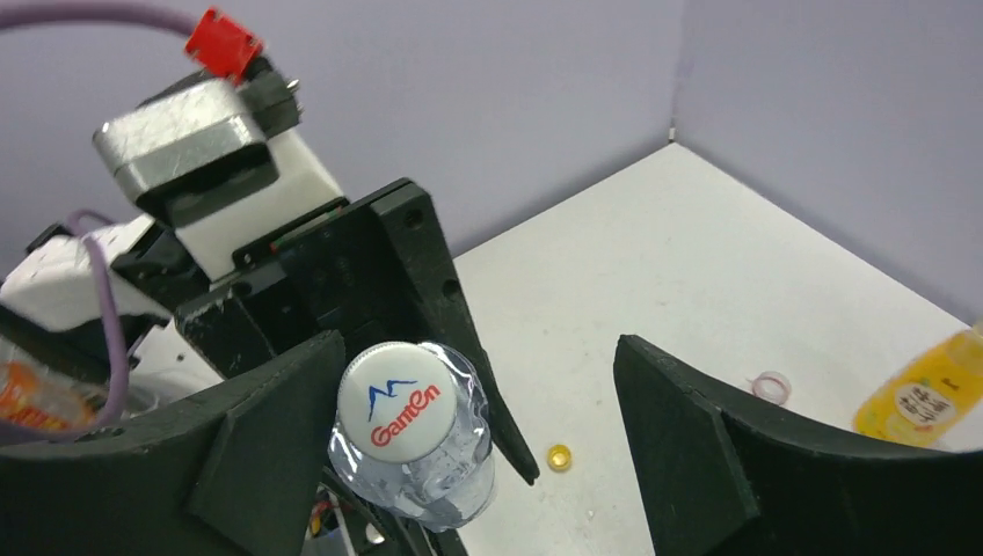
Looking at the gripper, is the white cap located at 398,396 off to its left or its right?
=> Left for the white cap located at 398,396.
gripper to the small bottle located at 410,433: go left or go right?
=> Left, that's it.
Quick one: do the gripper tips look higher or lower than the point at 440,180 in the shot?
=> In the shot, the gripper tips appear lower than the point at 440,180.
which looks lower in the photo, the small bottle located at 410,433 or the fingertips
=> The small bottle located at 410,433 is lower in the photo.
